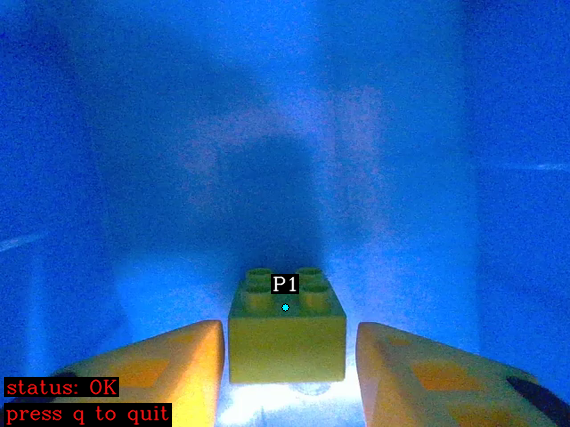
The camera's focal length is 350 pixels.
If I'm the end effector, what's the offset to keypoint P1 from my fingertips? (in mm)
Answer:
left by 1 millimeter; up by 6 millimeters; forward by 7 millimeters
